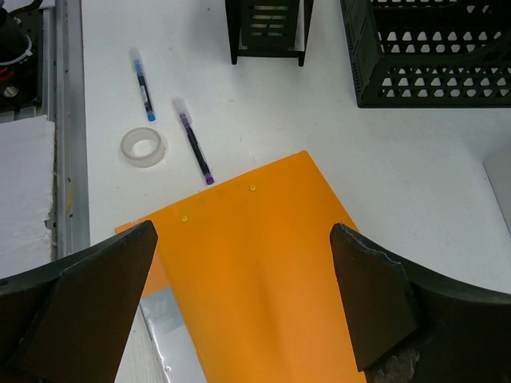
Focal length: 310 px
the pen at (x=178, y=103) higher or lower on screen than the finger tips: higher
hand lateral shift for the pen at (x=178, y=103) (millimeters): 105 to the left
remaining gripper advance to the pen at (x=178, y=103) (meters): 0.30
